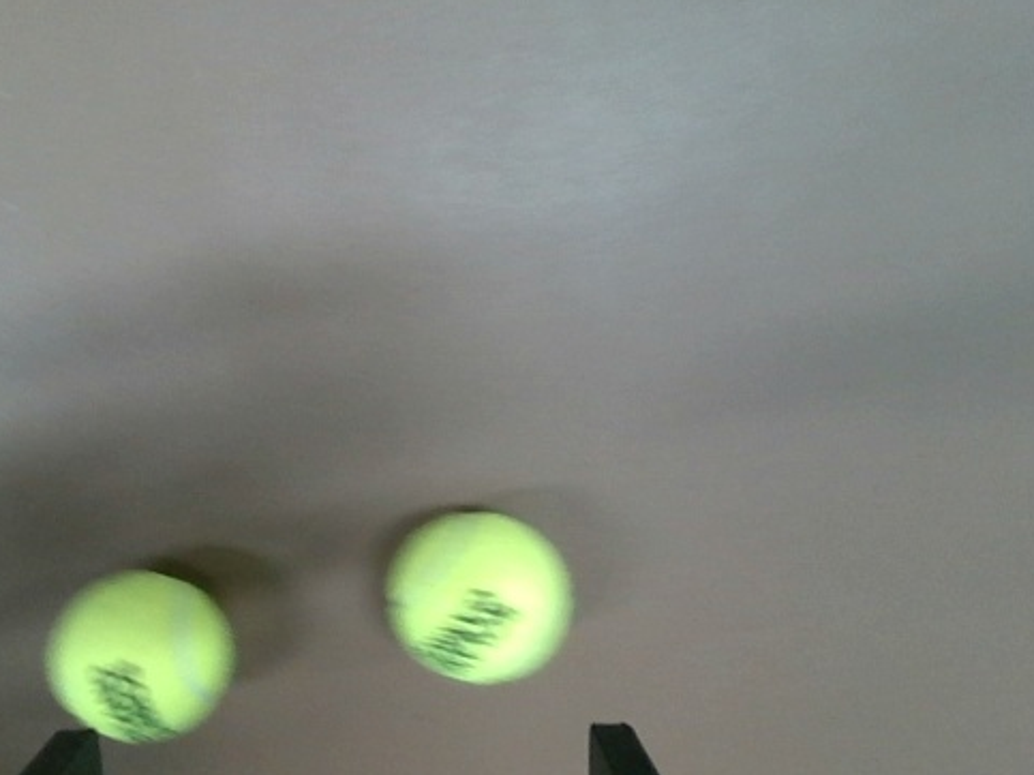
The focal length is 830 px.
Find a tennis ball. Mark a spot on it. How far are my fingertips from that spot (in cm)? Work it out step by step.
Where the fingertips would meet: at (346, 741), depth ≈ 16.4 cm
Tennis ball: at (142, 645), depth ≈ 31.8 cm
Forward = object depth - fingertip depth = 31.8 - 16.4 = 15.4 cm
Right of the fingertips ≈ -8.9 cm
Down from the fingertips ≈ 1.9 cm
Straight-line distance = √(forward² + right² + down²) = √(15.4² + (-8.9)² + 1.9²) = 17.9 cm
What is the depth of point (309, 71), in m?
0.317
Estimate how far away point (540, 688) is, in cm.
38.6
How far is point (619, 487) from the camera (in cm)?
35.9
